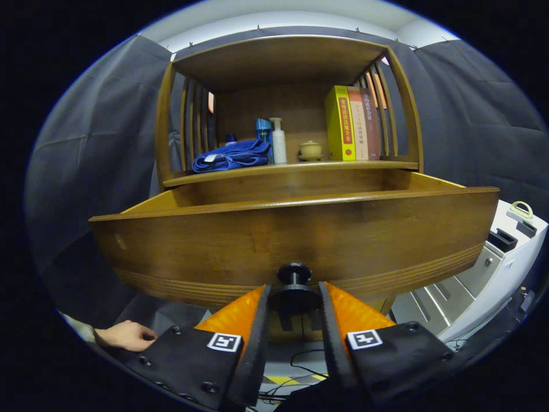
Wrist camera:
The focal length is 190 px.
Please tell me whether the countertop seen at (289,167) or the spot at pixel (183,312) is farther from the camera. Reply in plain English. My answer is the spot at pixel (183,312).
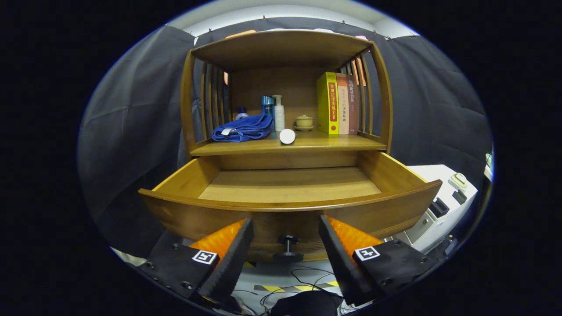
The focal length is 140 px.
Please tell me whether the countertop seen at (333,142) or the folded blue cloth seen at (243,128) is farther from the camera. Reply in plain English. My answer is the folded blue cloth.
